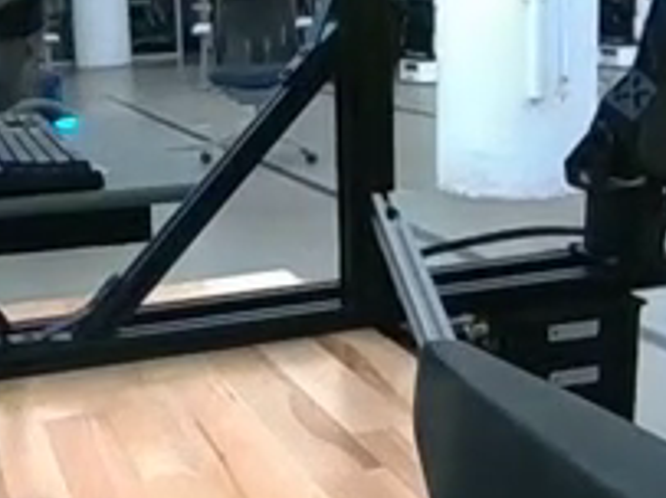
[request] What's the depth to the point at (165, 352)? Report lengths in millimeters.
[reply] around 778 millimeters
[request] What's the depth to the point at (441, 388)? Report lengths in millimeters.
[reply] around 105 millimeters
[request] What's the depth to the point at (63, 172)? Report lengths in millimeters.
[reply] around 1012 millimeters
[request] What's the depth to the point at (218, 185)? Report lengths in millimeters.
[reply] around 776 millimeters
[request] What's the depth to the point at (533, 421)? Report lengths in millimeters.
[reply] around 90 millimeters
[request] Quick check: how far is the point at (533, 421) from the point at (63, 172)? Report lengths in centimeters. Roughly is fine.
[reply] around 97 centimeters
